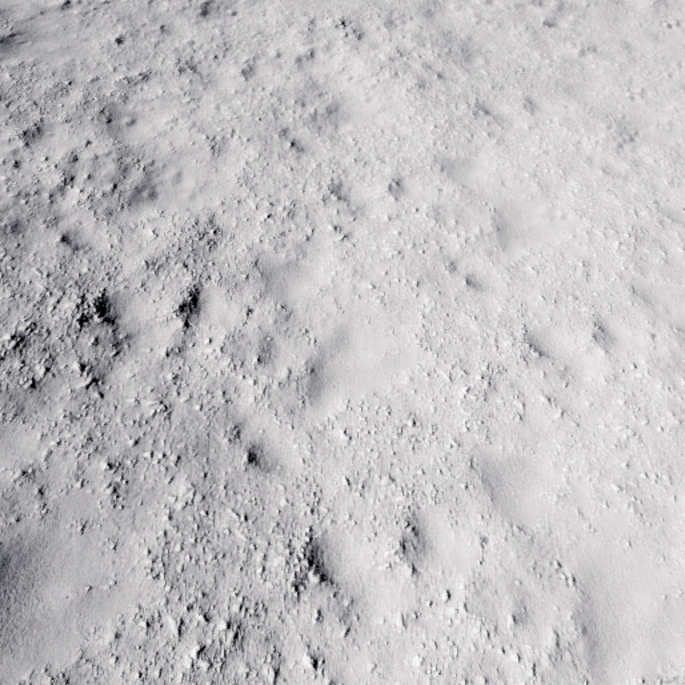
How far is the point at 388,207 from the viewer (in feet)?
24.4

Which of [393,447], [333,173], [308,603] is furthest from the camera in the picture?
[333,173]

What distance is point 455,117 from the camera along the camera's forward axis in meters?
8.89

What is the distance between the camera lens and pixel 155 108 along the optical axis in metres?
7.96

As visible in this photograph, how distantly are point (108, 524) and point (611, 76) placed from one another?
13074 millimetres

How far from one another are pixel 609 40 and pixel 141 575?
14834 mm

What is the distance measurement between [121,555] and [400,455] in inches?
123

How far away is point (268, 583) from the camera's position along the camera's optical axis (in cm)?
433

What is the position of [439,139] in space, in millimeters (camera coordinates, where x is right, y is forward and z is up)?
(1919, 8489, 3979)

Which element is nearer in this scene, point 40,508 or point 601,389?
point 40,508

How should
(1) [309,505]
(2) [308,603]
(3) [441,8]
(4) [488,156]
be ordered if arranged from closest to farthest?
(2) [308,603] < (1) [309,505] < (4) [488,156] < (3) [441,8]

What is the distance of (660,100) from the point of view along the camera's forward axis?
9501mm

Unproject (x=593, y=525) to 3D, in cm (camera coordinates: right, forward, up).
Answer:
(294, 477, -215)

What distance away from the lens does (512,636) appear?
13.7 feet

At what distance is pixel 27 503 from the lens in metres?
4.34

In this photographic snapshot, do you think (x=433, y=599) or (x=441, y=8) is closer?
(x=433, y=599)

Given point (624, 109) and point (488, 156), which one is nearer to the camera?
point (488, 156)

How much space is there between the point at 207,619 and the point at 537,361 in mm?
5086

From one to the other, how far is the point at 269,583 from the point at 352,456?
63.5 inches

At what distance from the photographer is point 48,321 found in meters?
5.48

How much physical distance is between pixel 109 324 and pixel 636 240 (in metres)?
8.38

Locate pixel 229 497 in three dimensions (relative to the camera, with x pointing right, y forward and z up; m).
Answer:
(-1.24, 4.73, -1.73)

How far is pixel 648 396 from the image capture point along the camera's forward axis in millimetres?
5677
